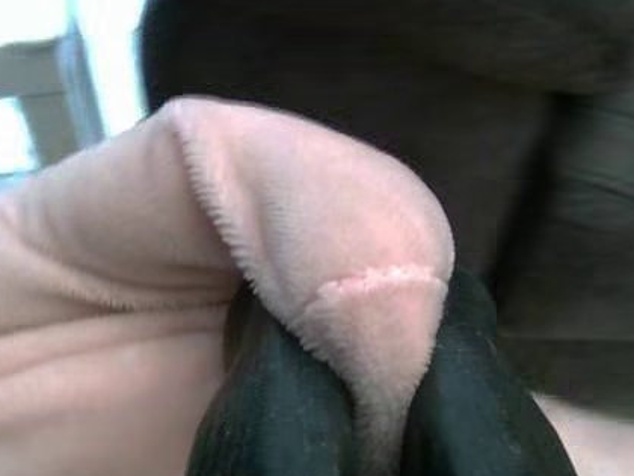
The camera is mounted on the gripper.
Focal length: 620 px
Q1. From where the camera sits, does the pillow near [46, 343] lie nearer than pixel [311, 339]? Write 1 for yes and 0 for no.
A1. 0

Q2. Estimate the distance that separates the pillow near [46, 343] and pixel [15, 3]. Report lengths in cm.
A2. 56.1 cm

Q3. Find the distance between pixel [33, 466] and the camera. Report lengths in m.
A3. 0.101 m

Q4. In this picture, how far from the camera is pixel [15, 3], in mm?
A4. 562 mm

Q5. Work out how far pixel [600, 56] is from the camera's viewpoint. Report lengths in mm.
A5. 273 mm

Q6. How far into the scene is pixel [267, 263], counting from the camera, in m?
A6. 0.068 m

